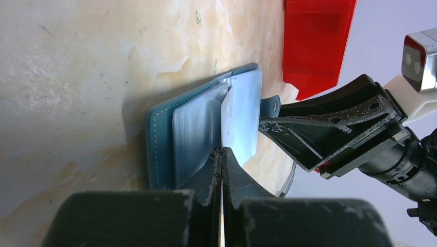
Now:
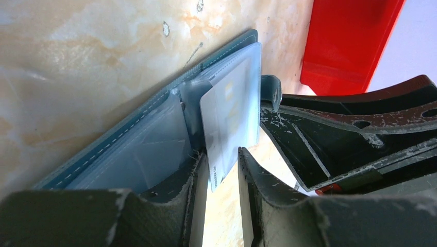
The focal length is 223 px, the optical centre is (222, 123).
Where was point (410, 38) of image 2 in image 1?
[371, 16]
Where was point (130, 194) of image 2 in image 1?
on the gripper
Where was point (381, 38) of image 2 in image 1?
[341, 43]
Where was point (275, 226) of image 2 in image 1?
on the gripper
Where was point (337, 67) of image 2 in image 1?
[311, 68]
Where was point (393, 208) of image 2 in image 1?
on the gripper
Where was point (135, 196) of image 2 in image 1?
on the gripper
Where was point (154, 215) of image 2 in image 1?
on the gripper
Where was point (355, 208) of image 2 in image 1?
on the gripper
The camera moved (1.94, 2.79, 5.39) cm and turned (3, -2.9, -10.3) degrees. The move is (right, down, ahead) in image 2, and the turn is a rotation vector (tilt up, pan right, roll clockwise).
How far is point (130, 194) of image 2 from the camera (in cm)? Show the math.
In image 1: it moves with the camera, so can't triangulate
Estimated depth ≈ 3.4 cm
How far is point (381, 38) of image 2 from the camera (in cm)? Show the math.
In image 1: (341, 43)
Lens distortion: small
Corrected for the turn = (341, 43) rotated by (-3, 2.9, 10.3) degrees = (366, 77)
Shift in y = 77 − 38 = 39 px
Pixels from centre = 77 − 123 = -46 px
Depth = (focal length × move down − pixels from centre × move ahead) / shift = (223 × 2.79 − (-46) × 5.39) / 39 = (622.17 − (-247.94)) / 39 = 870.11 / 39 = 22.3 cm
